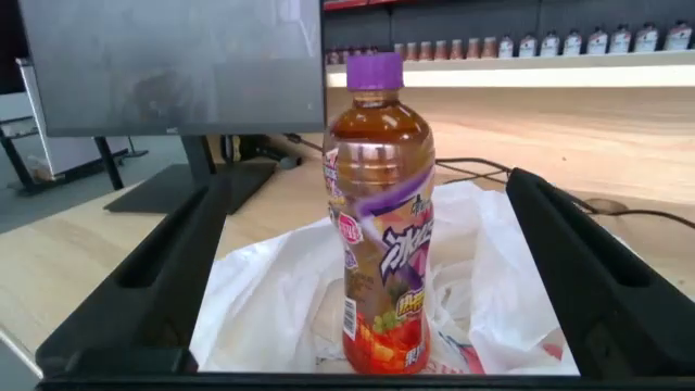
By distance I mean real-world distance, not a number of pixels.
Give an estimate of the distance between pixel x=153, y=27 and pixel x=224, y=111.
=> around 167 millimeters
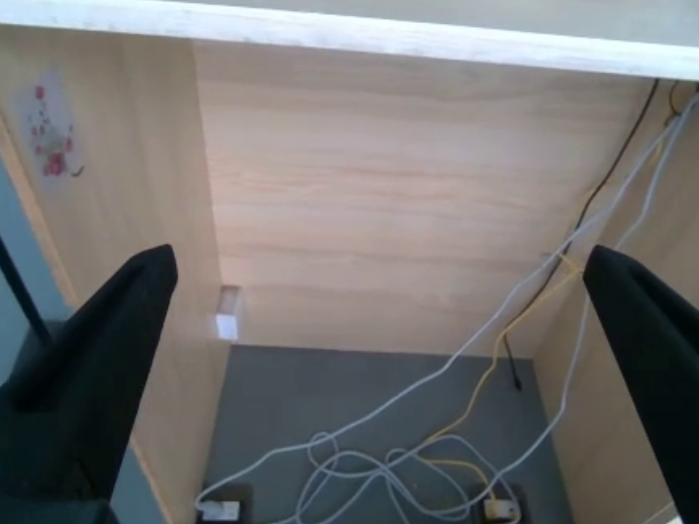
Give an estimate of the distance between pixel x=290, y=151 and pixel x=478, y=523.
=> around 812 millimeters
